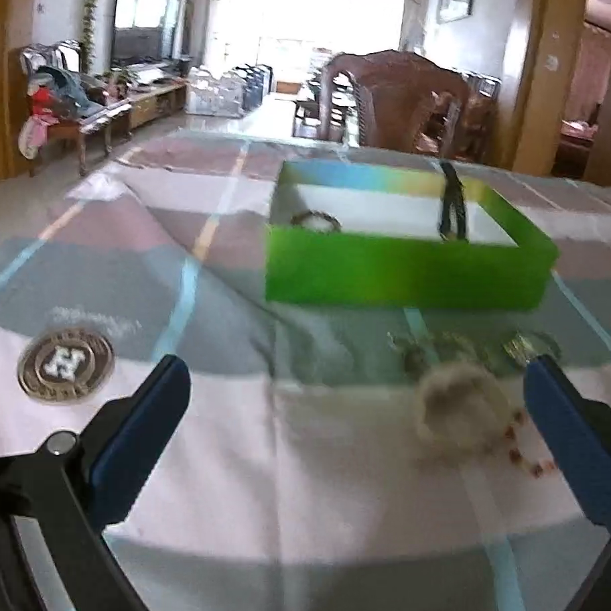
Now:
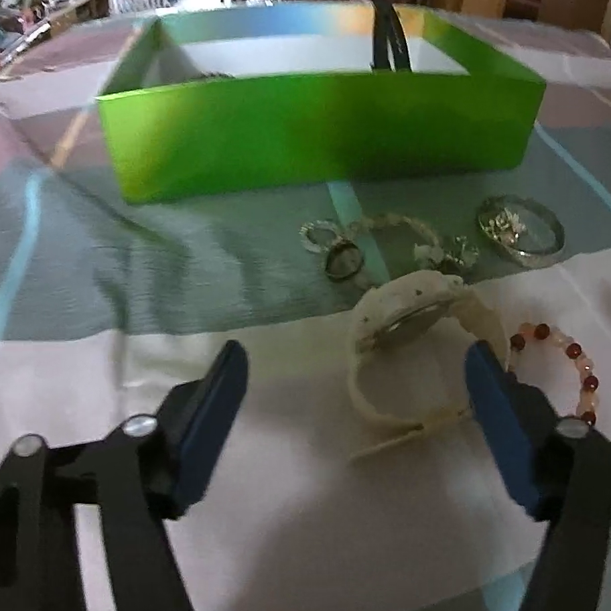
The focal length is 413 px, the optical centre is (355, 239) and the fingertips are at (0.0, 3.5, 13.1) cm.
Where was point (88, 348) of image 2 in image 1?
[248, 385]
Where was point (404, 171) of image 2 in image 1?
[456, 306]
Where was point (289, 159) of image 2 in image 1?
[380, 289]
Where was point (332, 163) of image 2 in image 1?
[407, 295]
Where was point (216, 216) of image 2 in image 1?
[330, 318]
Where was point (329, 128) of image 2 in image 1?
[408, 274]
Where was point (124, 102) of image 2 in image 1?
[278, 234]
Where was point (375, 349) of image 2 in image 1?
[435, 403]
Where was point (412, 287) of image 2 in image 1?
[457, 369]
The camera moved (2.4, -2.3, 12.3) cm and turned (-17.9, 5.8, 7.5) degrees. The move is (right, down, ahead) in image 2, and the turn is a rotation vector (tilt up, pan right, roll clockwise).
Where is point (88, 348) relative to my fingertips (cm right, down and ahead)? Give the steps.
Match in image 1: (248, 385)
Lens distortion: too large to triangulate
Estimated depth ≈ 15.0 cm
Right of the camera ≈ -11.8 cm
Down from the camera ≈ 4.8 cm
Offset = (right, down, depth) - fingertips = (-11.8, 4.8, 15.0) - (0.0, 3.5, 13.1) = (-11.8, 1.3, 1.9) cm
Between the fingers? no
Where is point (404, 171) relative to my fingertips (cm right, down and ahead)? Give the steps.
Match in image 1: (456, 306)
Lens distortion: small
Corrected for the turn = (456, 306) rotated by (17.9, -5.8, -7.5) degrees = (412, 165)
Parallax in x = 412 - 404 = 8 px, too small to triangulate
Estimated depth ≈ 26.4 cm
Right of the camera = (x - centre x) * depth / focal length = (404 - 355) * 26.4 / 413 = 3.1 cm
Down from the camera = (y - centre y) * depth / focal length = (171 - 239) * 26.4 / 413 = -4.3 cm
Offset = (right, down, depth) - fingertips = (3.1, -4.3, 26.4) - (0.0, 3.5, 13.1) = (3.1, -7.8, 13.3) cm
Between the fingers? no
